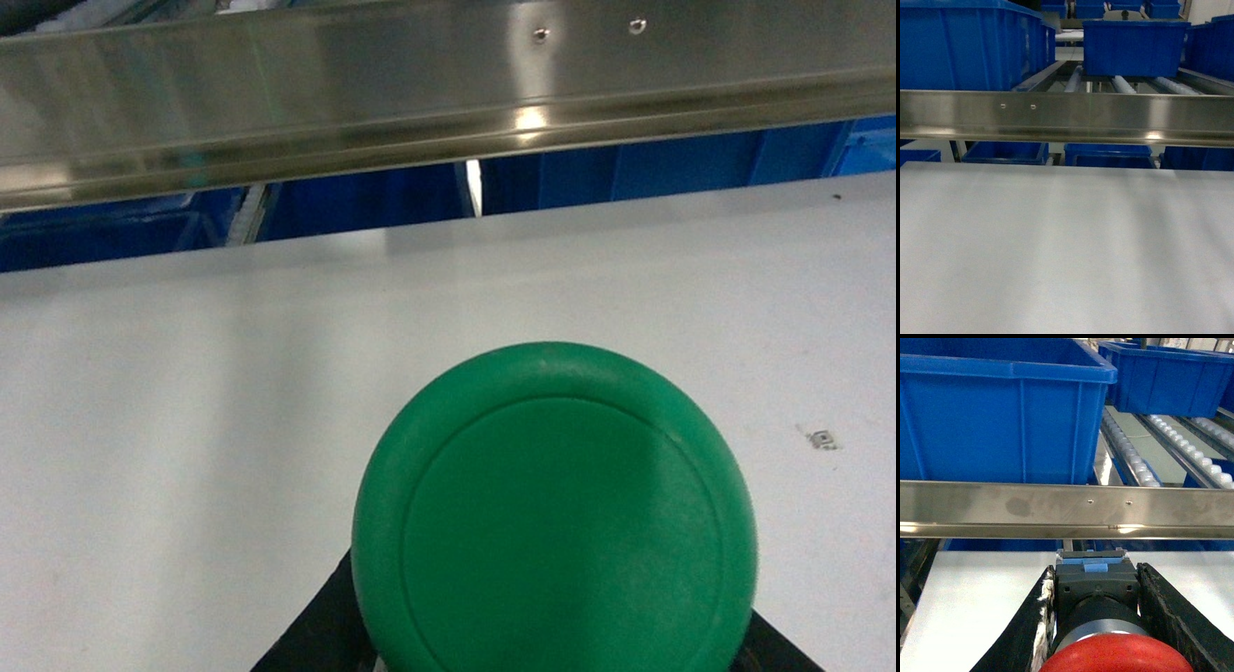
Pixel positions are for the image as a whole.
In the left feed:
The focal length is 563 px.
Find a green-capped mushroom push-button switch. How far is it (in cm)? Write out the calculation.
Location: (555, 511)
Edge pixels: (354, 506), (752, 506)
Apparent size = 752 − 354 = 398 px
Physical size ≈ 4.6 cm
Distance = focal length × physical size / apparent size = 563 × 4.6 / 398 = 6.5 cm
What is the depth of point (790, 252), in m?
0.423
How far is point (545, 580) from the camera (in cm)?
6.2
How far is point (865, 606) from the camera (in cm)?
26.5
